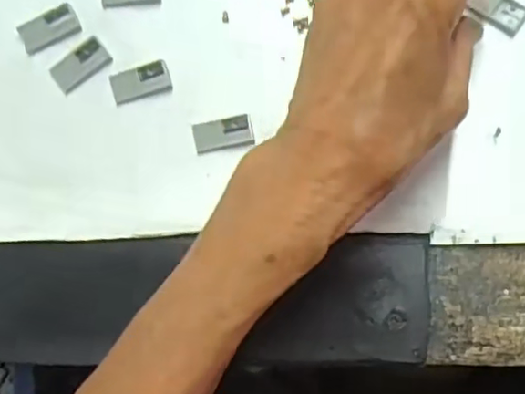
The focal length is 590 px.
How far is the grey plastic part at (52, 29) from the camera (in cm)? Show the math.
Opposite edges: (21, 41), (76, 15)
True size: about 2.9 cm
Apparent size = sqrt((76 - 21)^2 + (41 - 15)^2) = 61 px
Distance = focal length * true size / apparent size = 590 * 2.9 / 61 = 28.0 cm
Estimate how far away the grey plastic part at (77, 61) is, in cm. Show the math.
Opposite edges: (55, 82), (104, 46)
True size: about 2.9 cm
Apparent size = sqrt((104 - 55)^2 + (82 - 46)^2) = 61 px
Distance = focal length * true size / apparent size = 590 * 2.9 / 61 = 28.0 cm
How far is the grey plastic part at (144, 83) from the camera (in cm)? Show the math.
Opposite edges: (112, 90), (169, 74)
True size: about 2.8 cm
Apparent size = sqrt((169 - 112)^2 + (90 - 74)^2) = 59 px
Distance = focal length * true size / apparent size = 590 * 2.8 / 59 = 28.0 cm
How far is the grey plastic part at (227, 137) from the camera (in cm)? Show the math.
Opposite edges: (194, 141), (252, 128)
True size: about 2.8 cm
Apparent size = sqrt((252 - 194)^2 + (141 - 128)^2) = 59 px
Distance = focal length * true size / apparent size = 590 * 2.8 / 59 = 28.0 cm
